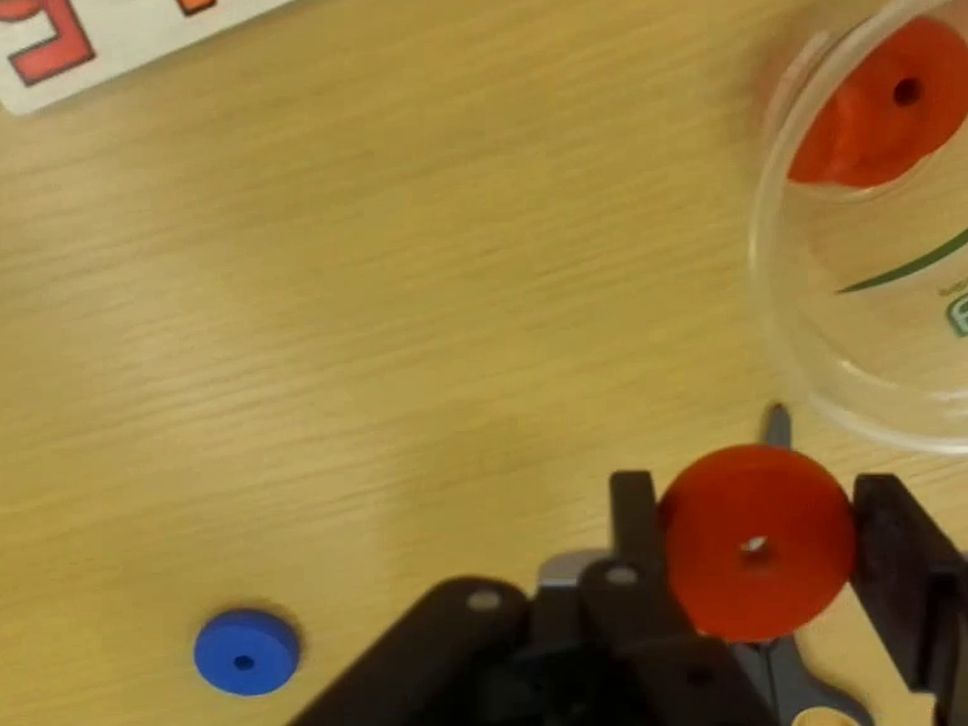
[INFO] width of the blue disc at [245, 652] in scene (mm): 40
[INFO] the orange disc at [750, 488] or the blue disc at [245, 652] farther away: blue disc
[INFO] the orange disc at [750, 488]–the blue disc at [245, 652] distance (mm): 258
